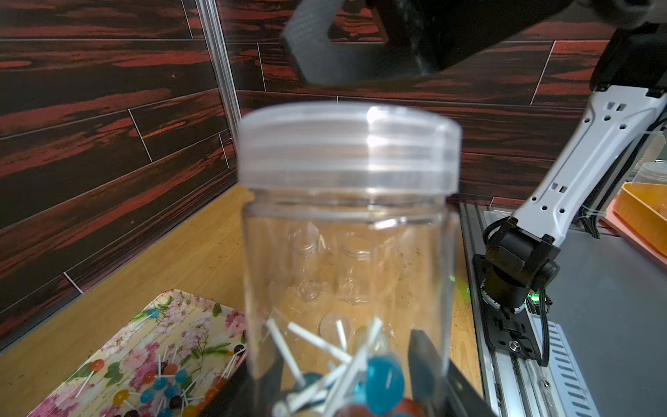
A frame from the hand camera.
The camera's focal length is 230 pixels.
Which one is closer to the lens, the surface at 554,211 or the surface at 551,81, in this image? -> The surface at 554,211.
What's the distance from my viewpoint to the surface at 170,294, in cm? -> 42.4 centimetres.
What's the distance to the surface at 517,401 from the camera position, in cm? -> 31.0 centimetres.
